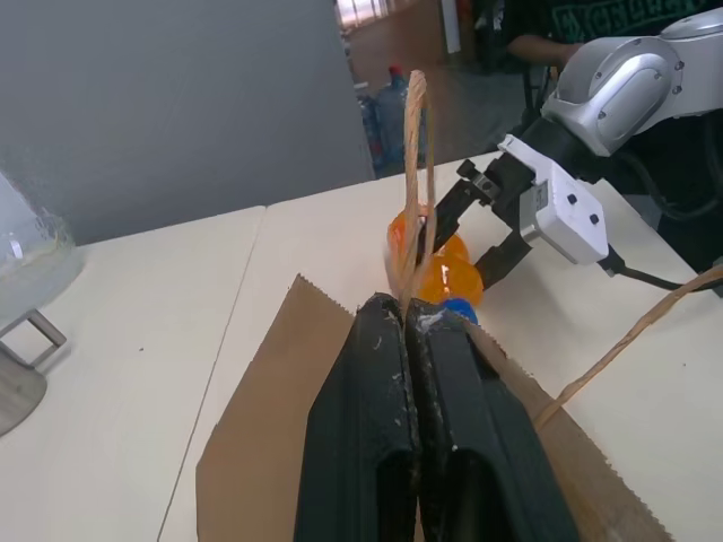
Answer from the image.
How far is the point at [51, 228] from the point at [682, 363]? [centimetres] -> about 70.0 cm
depth from camera for the point at [682, 363]
[centimetres] -> about 26.9 cm
How far is the point at [51, 228] from where the picture was taken? [centimetres] -> about 58.7 cm
How far off is the point at [606, 469] from whoever took this picture? [centimetres] -> about 8.1 cm
